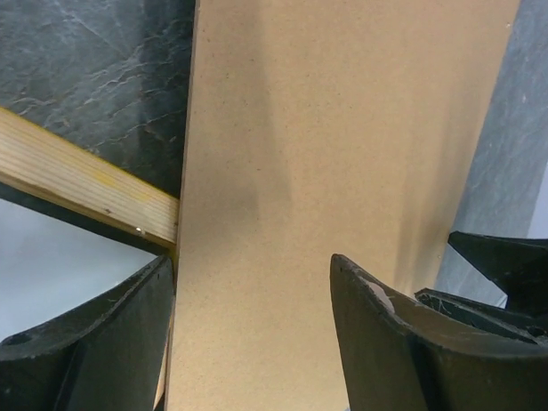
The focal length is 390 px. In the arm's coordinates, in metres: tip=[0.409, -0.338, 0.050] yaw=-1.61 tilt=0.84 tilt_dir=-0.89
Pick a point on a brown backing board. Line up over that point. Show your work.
Brown backing board: at (340, 95)
Where the gripper would land: (211, 240)
Offset right in the image ~ 0.084 m
Offset up in the image ~ 0.056 m
Image right, in the arm's axes = (cos(yaw), sin(yaw)) = (cos(-1.61), sin(-1.61)) = (-0.039, -0.999)
Image up, in the arm's axes = (-sin(yaw), cos(yaw)) = (0.999, -0.039)
Move = offset right * image right + offset up * image up = 0.084 * (-0.039, -0.999) + 0.056 * (0.999, -0.039) = (0.053, -0.086) m
New position = tip + move = (0.409, -0.338) + (0.053, -0.086) = (0.462, -0.424) m
Distance to move = sqrt(0.053**2 + (-0.086)**2) = 0.101 m
Lined up before the move (within 0.02 m)? 0.101 >= 0.02, so no
